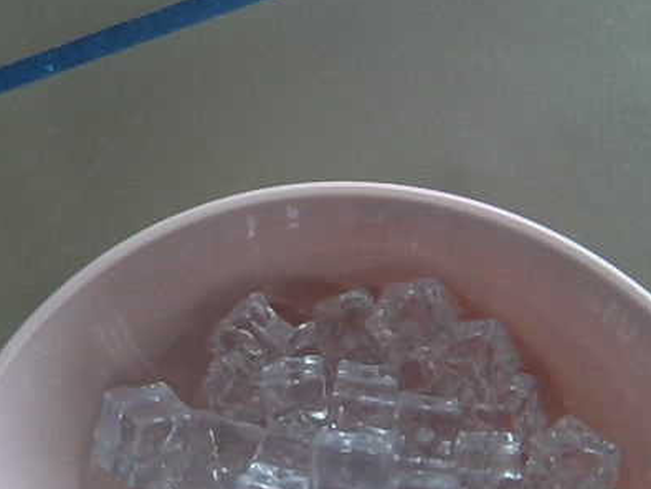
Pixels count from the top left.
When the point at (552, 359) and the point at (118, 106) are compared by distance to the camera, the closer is the point at (552, 359).
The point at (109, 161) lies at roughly twenty-eight centimetres from the camera.
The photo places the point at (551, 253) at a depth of seventeen centimetres.
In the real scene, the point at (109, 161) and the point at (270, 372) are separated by eleven centimetres, point to point.
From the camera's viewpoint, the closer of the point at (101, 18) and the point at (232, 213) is the point at (232, 213).
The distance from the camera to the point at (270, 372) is twenty-three centimetres.
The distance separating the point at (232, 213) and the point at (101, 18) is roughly fifteen centimetres.
